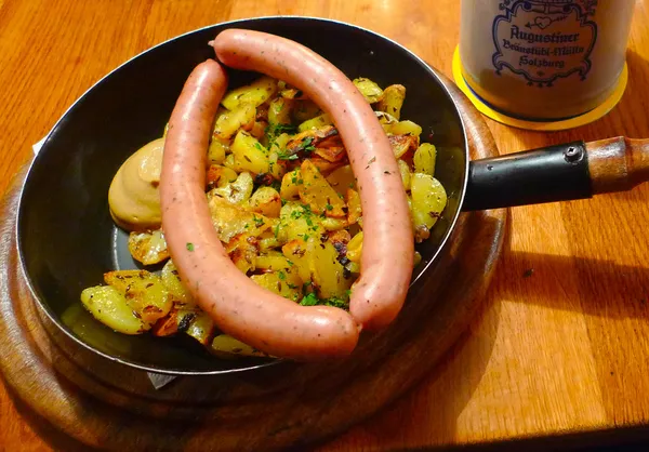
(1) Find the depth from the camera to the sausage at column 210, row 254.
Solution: 16.9 inches
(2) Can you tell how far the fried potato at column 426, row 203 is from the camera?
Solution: 18.7 inches
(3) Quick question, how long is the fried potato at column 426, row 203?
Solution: 1.3 inches
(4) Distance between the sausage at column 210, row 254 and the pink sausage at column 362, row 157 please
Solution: 3.5 inches
